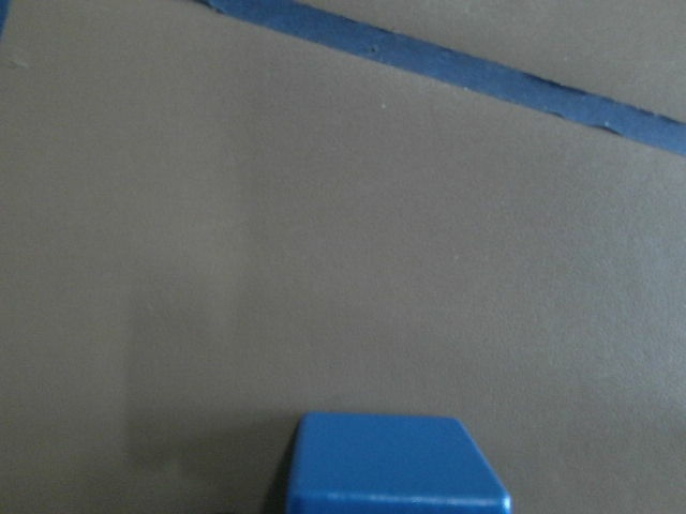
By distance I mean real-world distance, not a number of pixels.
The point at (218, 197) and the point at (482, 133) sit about 8.4 centimeters from each other.
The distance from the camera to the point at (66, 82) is 15.0 centimeters.
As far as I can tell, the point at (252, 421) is 15.4 centimeters from the camera.
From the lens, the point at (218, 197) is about 15.2 centimeters away.
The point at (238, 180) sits 15.2 centimeters from the camera.
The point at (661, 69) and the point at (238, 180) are 13.7 centimeters apart.
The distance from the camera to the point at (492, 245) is 15.6 centimeters.
